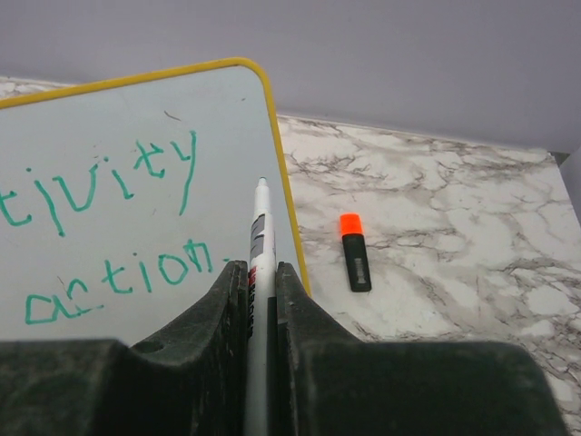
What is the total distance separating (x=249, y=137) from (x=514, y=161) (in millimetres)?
481

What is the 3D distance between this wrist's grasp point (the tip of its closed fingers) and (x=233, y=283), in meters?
0.035

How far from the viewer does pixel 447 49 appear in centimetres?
54.8

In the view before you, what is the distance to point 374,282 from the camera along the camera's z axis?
0.465 meters

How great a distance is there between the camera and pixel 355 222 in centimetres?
50.1

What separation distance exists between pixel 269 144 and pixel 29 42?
0.586 metres

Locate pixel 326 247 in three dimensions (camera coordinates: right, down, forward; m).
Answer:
(0.044, 0.037, 0.493)

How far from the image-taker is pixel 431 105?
617 mm

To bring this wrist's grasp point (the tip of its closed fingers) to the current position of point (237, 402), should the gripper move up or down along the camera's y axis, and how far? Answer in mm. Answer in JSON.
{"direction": "down", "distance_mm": 26}

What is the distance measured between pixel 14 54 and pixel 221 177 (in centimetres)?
61.2

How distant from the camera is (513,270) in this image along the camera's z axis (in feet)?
1.595

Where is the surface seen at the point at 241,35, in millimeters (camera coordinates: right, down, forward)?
(-74, -270, 582)

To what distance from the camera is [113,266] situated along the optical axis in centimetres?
30.2

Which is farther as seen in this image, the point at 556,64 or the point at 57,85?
the point at 57,85

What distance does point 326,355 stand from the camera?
36 mm

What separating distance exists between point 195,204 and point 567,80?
1.807ft

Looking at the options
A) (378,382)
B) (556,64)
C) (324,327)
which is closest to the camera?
(378,382)

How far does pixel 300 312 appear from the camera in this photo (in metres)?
0.094

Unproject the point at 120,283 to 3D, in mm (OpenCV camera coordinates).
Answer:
(-135, 52, 306)

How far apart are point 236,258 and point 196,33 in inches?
16.37

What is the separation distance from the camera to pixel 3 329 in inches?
11.19

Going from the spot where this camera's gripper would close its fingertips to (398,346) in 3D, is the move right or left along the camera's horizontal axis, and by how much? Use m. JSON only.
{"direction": "right", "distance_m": 0.019}

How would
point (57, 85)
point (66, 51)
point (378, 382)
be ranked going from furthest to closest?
point (57, 85)
point (66, 51)
point (378, 382)

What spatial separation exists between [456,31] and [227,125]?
0.391m

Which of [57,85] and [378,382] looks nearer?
[378,382]

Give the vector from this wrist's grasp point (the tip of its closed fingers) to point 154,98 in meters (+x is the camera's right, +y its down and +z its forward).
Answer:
(-0.091, -0.108, 0.139)

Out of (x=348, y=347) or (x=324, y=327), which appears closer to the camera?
(x=348, y=347)
